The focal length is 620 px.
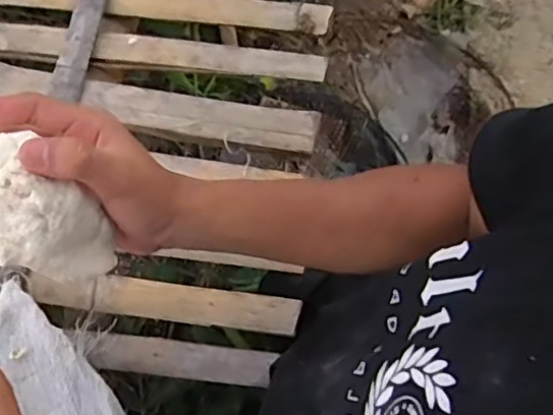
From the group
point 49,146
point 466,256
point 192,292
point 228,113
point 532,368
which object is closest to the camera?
point 532,368

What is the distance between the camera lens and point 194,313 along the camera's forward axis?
1.832 ft

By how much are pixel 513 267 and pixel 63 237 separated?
244 millimetres

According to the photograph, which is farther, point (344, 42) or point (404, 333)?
point (344, 42)

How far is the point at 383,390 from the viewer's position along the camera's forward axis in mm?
312

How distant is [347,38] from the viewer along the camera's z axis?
5.065ft

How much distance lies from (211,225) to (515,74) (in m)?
1.321

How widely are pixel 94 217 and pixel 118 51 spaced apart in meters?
0.336

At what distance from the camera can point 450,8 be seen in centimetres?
158.9

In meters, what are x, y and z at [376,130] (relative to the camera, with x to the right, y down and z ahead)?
(0.229, -0.176, 1.440)

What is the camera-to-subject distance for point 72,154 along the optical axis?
13.47 inches

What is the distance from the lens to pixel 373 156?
142.7cm

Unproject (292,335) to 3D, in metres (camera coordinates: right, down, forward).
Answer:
(0.014, 0.114, 0.555)

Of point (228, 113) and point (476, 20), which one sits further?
point (476, 20)

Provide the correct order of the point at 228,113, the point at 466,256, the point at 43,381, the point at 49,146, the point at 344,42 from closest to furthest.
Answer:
the point at 466,256 < the point at 49,146 < the point at 43,381 < the point at 228,113 < the point at 344,42

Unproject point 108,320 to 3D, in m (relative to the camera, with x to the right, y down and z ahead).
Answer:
(-0.151, 0.102, 0.557)

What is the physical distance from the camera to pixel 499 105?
1.510 m

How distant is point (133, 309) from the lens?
55.9cm

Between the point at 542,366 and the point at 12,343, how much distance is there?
415 mm

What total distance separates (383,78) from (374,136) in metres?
0.185

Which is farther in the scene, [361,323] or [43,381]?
[43,381]

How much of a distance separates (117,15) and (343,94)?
2.857 feet

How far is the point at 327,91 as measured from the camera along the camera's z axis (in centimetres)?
143.8
